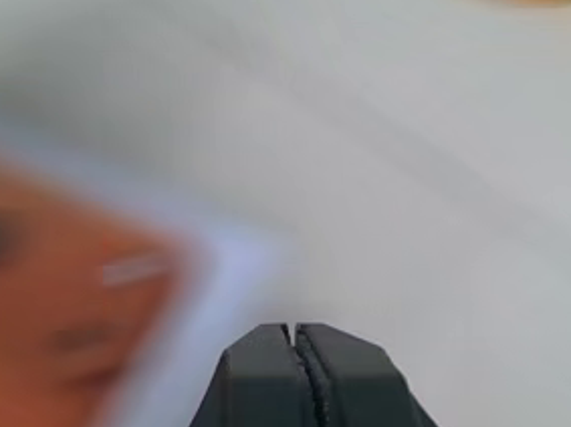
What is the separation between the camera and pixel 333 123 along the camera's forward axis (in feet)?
0.826

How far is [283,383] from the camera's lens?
2.94 inches

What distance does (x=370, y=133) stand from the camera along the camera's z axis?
0.252 meters

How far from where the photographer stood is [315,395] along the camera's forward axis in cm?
7.6

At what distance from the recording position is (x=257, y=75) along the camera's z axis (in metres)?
0.260

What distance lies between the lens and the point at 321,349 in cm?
8.4

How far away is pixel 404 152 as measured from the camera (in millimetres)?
249

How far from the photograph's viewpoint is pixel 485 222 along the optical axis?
0.770ft

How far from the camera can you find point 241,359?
0.079 metres
